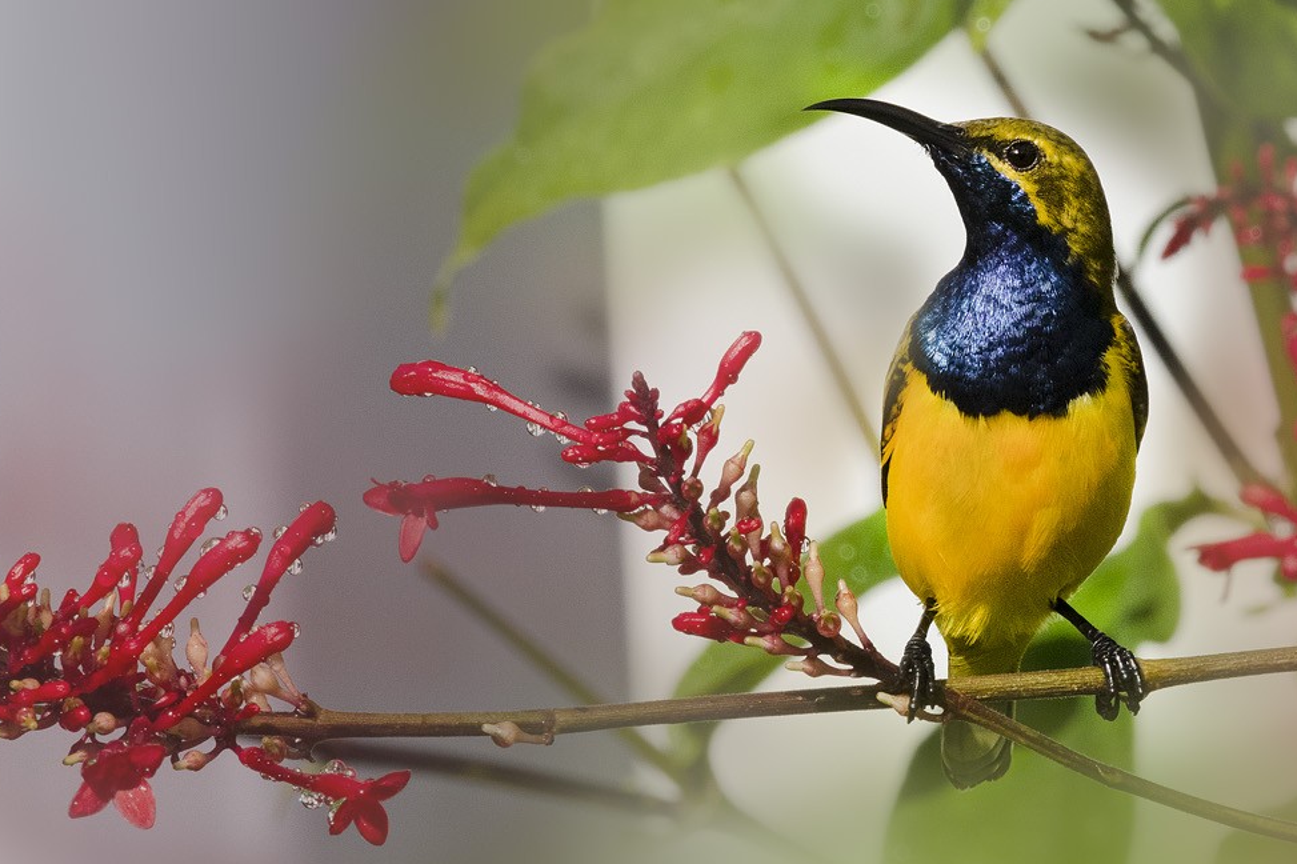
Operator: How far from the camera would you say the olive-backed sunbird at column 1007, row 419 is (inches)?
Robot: 10.3 inches
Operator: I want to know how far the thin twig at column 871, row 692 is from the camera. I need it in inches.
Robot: 9.8 inches
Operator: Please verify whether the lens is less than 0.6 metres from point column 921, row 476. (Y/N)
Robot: Y
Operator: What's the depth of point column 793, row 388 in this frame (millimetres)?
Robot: 349 millimetres
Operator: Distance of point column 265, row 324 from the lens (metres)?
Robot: 0.349 metres
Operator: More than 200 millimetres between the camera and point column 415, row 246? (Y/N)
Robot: Y
